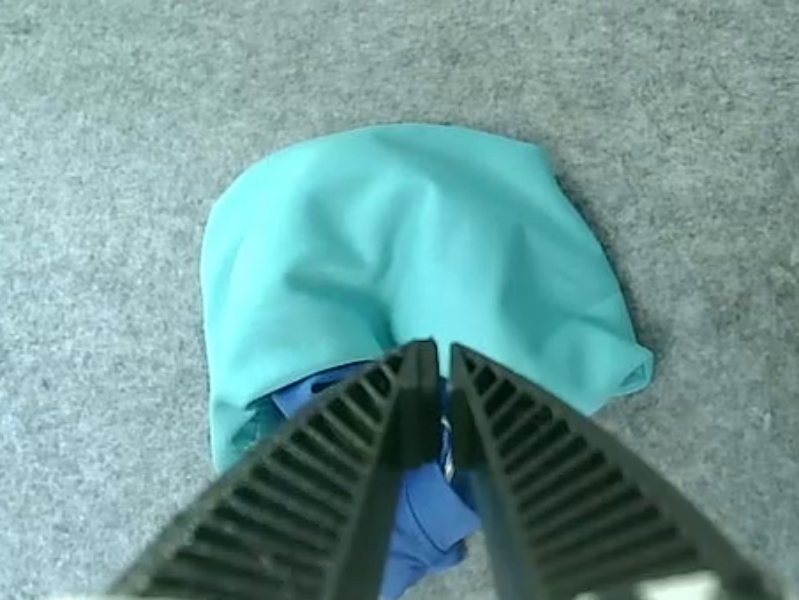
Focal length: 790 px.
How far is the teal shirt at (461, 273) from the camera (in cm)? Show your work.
Physical size ≈ 15.9 cm
Edge pixels: (203, 312), (601, 252)
Size in the image = √((601 - 203)² + (312 - 252)²) = 402 px
Distance from the camera = focal length × physical size / size in the image = 790 × 15.9 / 402 = 31.2 cm
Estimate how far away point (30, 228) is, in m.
0.419
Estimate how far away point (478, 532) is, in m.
0.320
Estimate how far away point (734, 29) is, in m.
0.366
